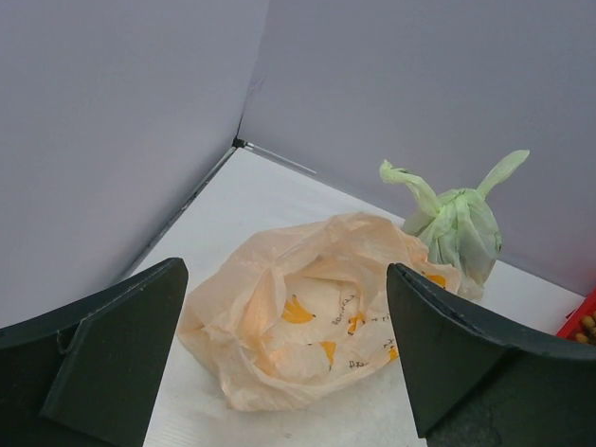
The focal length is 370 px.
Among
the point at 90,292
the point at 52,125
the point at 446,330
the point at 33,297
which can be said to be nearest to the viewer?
the point at 446,330

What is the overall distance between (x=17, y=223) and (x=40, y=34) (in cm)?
15.5

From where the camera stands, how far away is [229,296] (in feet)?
1.489

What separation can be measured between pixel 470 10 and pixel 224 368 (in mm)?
694

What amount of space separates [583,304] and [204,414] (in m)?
0.738

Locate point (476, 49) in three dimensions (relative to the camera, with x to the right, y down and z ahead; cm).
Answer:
(32.6, -31.8, 67.8)

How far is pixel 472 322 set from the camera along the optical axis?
86 mm

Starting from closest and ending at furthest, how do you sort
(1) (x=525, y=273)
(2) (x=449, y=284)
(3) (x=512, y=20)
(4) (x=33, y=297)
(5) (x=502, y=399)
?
(5) (x=502, y=399) → (4) (x=33, y=297) → (2) (x=449, y=284) → (3) (x=512, y=20) → (1) (x=525, y=273)

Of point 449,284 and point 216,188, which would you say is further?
point 216,188

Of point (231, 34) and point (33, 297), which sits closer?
point (33, 297)

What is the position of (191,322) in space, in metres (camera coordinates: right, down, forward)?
(-0.140, 0.130, 0.488)

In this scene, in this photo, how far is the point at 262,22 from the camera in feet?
2.429

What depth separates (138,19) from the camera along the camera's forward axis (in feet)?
1.182

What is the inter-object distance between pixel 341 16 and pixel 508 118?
38.3cm

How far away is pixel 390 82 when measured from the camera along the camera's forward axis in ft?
2.472

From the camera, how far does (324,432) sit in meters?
0.467

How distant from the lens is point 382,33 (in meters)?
0.705

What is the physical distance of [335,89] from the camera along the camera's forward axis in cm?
79.4

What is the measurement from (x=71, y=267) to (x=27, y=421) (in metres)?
0.423

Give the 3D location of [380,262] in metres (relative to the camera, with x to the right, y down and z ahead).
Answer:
(0.131, 0.063, 0.594)

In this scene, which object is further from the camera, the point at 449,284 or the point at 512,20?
the point at 512,20

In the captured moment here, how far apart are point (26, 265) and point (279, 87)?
62.4 cm

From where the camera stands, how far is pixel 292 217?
0.760 meters
